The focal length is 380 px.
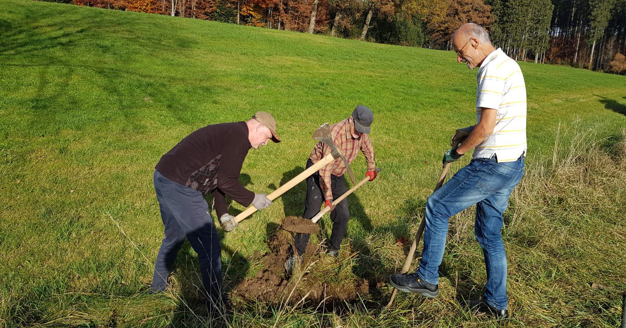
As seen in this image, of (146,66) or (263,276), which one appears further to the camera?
(146,66)

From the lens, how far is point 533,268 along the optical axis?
418cm

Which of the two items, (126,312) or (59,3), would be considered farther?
(59,3)

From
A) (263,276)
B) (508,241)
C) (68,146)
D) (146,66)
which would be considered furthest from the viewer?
(146,66)

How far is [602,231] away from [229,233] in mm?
4976

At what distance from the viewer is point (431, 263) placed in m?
3.20

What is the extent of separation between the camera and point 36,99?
8.95 meters

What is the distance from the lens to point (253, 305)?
3.67m

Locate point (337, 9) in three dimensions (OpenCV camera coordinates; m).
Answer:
(2.79, -17.38, 42.19)

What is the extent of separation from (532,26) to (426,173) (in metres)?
58.5

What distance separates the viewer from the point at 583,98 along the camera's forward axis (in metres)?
19.7

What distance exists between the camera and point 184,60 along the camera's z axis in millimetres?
14820

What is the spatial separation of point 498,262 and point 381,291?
1292mm

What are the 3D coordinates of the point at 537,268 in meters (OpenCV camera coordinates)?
(2.53, 1.18, 4.23)

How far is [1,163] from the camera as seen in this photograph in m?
6.12

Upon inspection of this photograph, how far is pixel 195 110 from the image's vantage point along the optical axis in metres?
10.1

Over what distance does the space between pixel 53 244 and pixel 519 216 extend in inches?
231

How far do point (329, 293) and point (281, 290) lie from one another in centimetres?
54

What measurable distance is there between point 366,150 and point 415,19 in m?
50.5

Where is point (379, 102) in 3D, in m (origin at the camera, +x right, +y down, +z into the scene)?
(2.40, -2.22, 13.59)

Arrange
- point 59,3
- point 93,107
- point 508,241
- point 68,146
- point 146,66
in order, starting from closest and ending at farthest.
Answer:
1. point 508,241
2. point 68,146
3. point 93,107
4. point 146,66
5. point 59,3

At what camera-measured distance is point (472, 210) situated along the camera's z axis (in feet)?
17.0

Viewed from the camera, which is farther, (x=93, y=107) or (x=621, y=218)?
(x=93, y=107)
